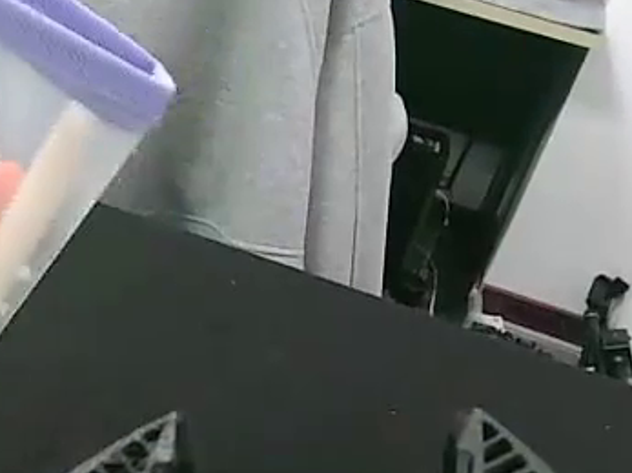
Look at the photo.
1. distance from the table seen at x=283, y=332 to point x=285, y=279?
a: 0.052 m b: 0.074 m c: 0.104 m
a
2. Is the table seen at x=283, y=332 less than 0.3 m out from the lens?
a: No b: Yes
a
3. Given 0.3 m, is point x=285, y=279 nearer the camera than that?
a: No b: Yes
a
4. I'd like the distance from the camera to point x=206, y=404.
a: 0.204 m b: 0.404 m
b
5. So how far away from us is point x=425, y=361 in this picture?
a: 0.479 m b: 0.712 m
a
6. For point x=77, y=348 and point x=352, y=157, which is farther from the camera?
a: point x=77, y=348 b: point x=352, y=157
b
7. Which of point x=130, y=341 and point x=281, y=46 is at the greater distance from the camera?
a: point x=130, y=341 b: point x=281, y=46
b
